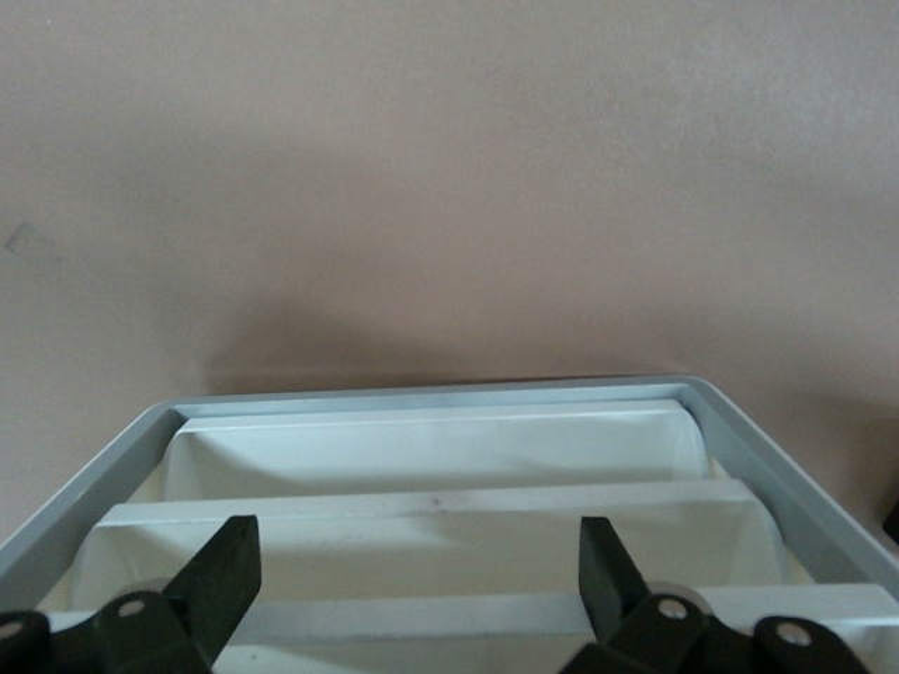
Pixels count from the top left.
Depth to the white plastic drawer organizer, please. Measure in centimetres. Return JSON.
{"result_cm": 20.3}

